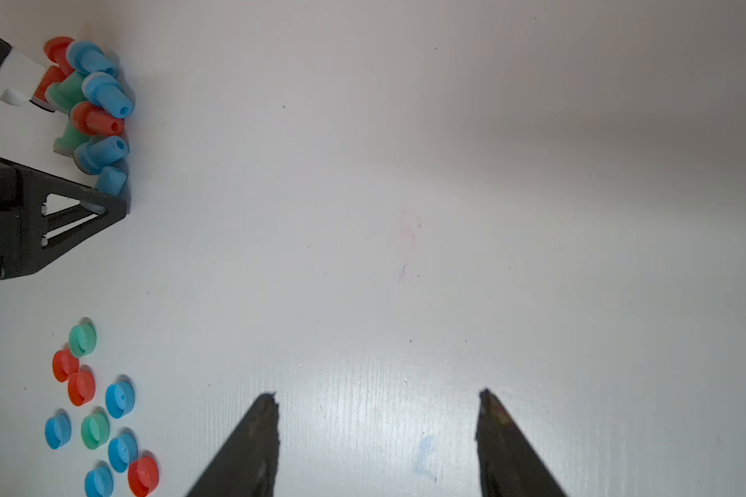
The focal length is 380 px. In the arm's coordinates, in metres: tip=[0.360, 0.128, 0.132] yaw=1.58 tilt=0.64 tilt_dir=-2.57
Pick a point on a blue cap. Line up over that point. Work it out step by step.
Blue cap: at (123, 451)
Going straight down, the gripper lands at: (460, 319)
Offset right in the picture ≈ -0.276 m
Offset up in the picture ≈ -0.124 m
Picture right, in the arm's axes = (cos(yaw), sin(yaw)) = (cos(1.58), sin(1.58)) = (-0.009, 1.000)
Picture up, in the arm's axes = (-sin(yaw), cos(yaw)) = (-1.000, -0.009)
Move = offset right × picture right + offset up × picture up = -0.276 × (-0.009, 1.000) + (-0.124) × (-1.000, -0.009) = (0.126, -0.275) m
New position = tip + move = (0.360, 0.128) + (0.126, -0.275) = (0.486, -0.147) m
Distance to move = √(0.126² + (-0.275)²) = 0.302 m
Lined up already (within 0.02 m)? 0.302 ≥ 0.02, so no
